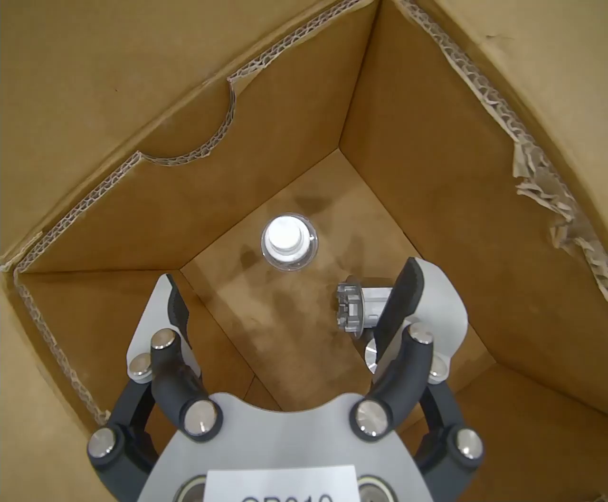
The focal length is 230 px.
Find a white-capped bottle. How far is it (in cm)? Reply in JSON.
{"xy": [289, 241], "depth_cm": 24.8}
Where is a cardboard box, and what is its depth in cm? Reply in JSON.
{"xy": [428, 166], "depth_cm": 15.1}
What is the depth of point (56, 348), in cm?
10.2
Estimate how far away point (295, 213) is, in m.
0.250
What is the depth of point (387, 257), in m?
0.246
